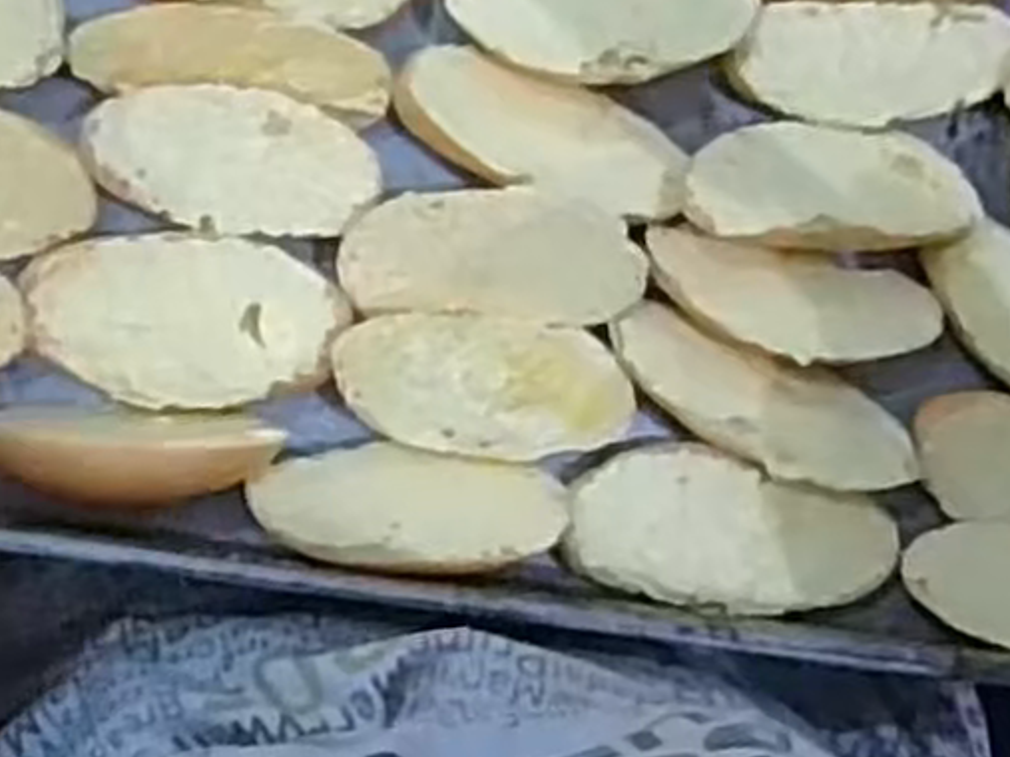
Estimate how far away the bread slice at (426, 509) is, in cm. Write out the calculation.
Edge pixels: (245, 489), (563, 532)
True size ≈ 9.0 cm
Apparent size = √((563 - 245)² + (532 - 489)²) = 321 px
Focal length ≈ 1540 px
Distance = focal length · true size / apparent size = 1540 · 9.0 / 321 = 43.2 cm
